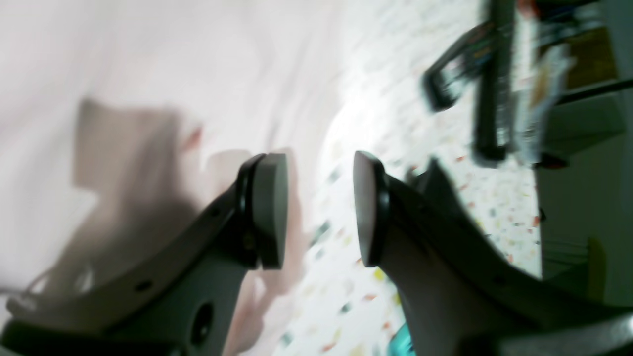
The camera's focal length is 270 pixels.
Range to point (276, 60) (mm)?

190

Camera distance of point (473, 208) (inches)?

13.9

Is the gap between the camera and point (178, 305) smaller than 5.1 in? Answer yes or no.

Yes

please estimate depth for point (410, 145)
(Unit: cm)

28.1

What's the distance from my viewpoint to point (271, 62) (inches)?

7.4

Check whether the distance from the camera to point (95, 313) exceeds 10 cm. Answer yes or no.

No

